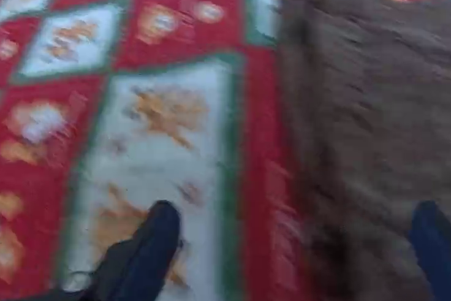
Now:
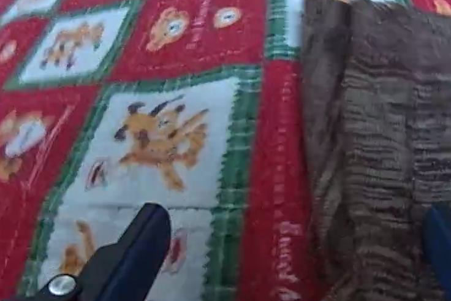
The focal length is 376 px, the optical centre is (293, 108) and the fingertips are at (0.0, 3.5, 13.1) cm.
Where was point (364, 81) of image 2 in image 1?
[332, 63]
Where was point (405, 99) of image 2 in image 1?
[368, 76]
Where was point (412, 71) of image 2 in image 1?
[371, 53]
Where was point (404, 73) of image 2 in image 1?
[365, 55]
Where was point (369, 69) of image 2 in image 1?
[335, 53]
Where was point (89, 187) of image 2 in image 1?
[113, 159]
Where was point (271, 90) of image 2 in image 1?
[255, 73]
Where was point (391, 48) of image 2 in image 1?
[353, 34]
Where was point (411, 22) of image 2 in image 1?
[369, 11]
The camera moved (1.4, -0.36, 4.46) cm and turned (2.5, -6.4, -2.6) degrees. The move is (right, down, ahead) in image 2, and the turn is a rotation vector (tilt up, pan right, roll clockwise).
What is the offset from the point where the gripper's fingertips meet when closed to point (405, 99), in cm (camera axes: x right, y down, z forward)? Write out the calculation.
In image 1: (368, 76)
Lens distortion: small
Without the rotation = (368, 76) rotated by (-2.5, 6.4, 2.6) degrees = (414, 96)
Disparity in x = 414 - 405 = 9 px, too small to triangulate
Estimated depth: about 15.9 cm
Right of the camera: about 4.9 cm
Down from the camera: about -0.4 cm
Offset = (right, down, depth) - fingertips = (4.9, -0.4, 15.9) - (0.0, 3.5, 13.1) = (4.9, -3.9, 2.8) cm
Between the fingers? no
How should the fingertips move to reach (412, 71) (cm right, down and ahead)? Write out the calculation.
In image 1: (371, 53)
Lens distortion: small
Without the rotation = (371, 53) rotated by (-2.5, 6.4, 2.6) degrees = (418, 73)
Disparity in x = 418 - 412 = 6 px, too small to triangulate
Estimated depth: about 17.1 cm
Right of the camera: about 5.6 cm
Down from the camera: about -1.8 cm
Offset = (right, down, depth) - fingertips = (5.6, -1.8, 17.1) - (0.0, 3.5, 13.1) = (5.6, -5.3, 4.0) cm
Between the fingers? no
